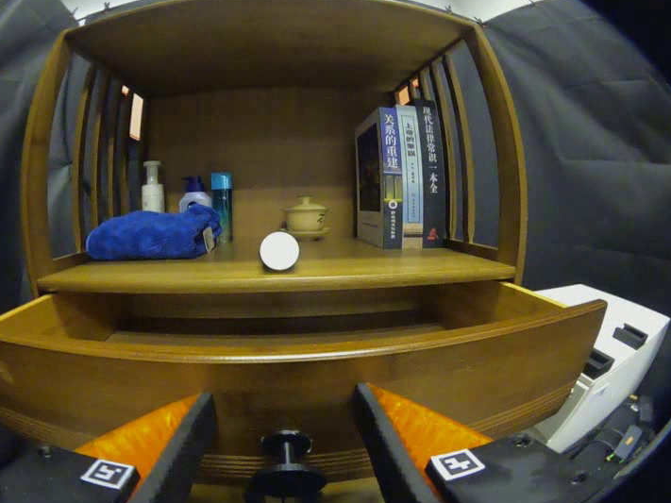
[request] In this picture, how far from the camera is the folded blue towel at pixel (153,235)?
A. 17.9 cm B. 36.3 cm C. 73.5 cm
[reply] B.
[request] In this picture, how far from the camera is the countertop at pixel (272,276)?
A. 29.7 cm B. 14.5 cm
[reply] A.
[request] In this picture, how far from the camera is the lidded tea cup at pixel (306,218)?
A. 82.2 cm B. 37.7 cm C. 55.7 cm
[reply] C.
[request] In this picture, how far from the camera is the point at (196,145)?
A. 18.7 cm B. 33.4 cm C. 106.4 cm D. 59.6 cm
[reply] D.
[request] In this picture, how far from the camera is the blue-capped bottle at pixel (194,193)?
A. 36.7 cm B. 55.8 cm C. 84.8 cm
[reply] B.
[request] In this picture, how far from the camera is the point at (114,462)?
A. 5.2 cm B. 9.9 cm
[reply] A.
